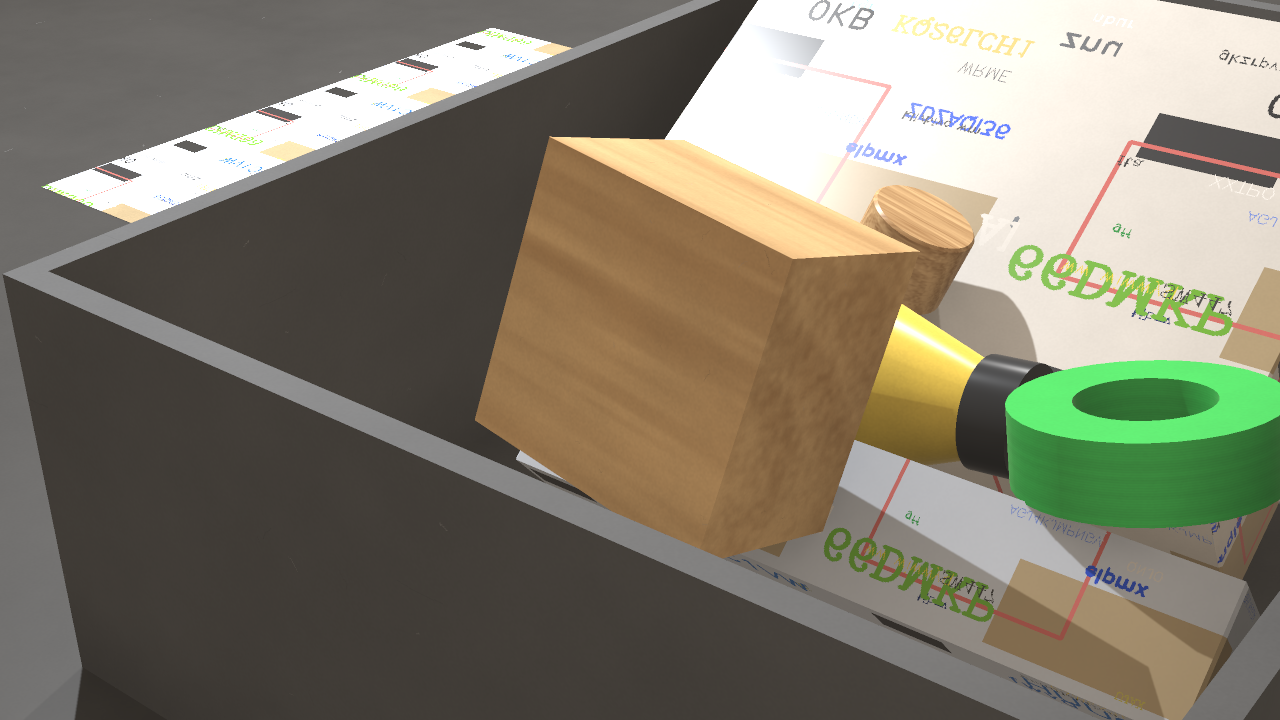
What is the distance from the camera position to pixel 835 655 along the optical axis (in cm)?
29.2

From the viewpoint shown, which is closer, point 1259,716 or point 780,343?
point 1259,716

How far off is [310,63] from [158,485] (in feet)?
1.83

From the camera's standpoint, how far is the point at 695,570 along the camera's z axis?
0.31 m

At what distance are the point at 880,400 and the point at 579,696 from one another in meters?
0.13

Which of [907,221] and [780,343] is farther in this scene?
[907,221]

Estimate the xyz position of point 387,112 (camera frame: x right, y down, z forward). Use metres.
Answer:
(-0.126, -0.124, 0.863)

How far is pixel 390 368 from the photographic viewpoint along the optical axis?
0.53m

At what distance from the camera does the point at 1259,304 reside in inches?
18.34

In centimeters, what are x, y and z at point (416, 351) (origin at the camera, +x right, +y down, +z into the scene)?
(-7.0, -0.3, 53.9)

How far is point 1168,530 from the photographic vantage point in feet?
1.53

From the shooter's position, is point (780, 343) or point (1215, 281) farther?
point (1215, 281)

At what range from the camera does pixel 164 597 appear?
432 millimetres

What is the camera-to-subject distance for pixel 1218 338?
0.47m

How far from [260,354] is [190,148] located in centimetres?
36.6

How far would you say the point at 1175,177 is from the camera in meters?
0.50

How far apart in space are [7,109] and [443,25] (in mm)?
247

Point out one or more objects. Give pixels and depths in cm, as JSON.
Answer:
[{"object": "block", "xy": [691, 340], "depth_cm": 36.4}]
